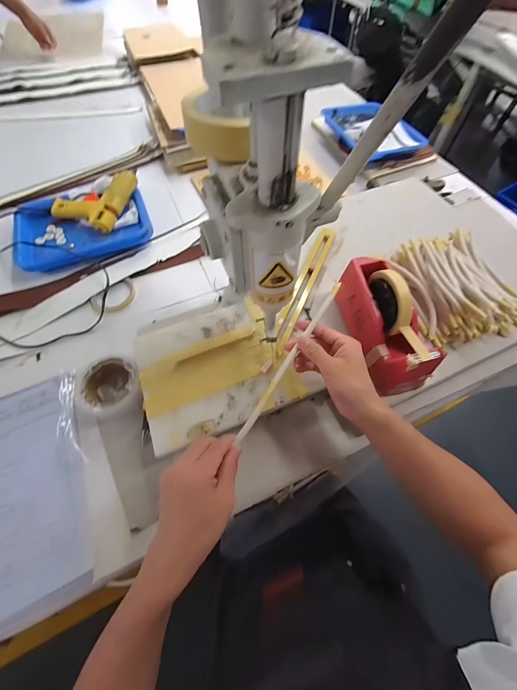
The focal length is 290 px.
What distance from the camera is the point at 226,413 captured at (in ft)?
1.417

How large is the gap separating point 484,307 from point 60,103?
1.352 m

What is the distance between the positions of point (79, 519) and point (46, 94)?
1.313 metres

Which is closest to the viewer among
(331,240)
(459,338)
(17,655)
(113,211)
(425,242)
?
(459,338)

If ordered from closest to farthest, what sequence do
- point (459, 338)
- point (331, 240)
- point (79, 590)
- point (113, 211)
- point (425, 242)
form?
point (79, 590) < point (459, 338) < point (425, 242) < point (331, 240) < point (113, 211)

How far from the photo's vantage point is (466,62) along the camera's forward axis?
4.356 feet

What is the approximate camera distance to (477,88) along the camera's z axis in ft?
4.513

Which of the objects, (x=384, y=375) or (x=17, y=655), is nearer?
(x=384, y=375)

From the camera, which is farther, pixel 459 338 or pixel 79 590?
pixel 459 338

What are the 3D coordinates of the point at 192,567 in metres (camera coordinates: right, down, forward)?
(-0.063, 0.214, 0.297)

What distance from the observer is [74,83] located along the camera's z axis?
3.164 ft

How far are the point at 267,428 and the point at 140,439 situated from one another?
0.202 meters

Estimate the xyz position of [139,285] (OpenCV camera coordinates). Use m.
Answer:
(-0.250, -0.130, 0.601)

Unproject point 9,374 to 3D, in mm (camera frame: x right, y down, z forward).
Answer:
(-443, 49, 521)

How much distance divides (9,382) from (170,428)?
330 millimetres

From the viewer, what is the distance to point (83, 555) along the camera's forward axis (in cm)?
40.4

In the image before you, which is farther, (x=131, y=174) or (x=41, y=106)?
(x=41, y=106)

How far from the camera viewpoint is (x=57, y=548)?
1.339ft

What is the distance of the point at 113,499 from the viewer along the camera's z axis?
43.5cm

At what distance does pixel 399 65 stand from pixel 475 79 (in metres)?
0.383

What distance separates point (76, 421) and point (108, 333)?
6.36 inches

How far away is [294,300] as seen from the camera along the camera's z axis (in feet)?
1.686

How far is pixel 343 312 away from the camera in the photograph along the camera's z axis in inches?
19.28
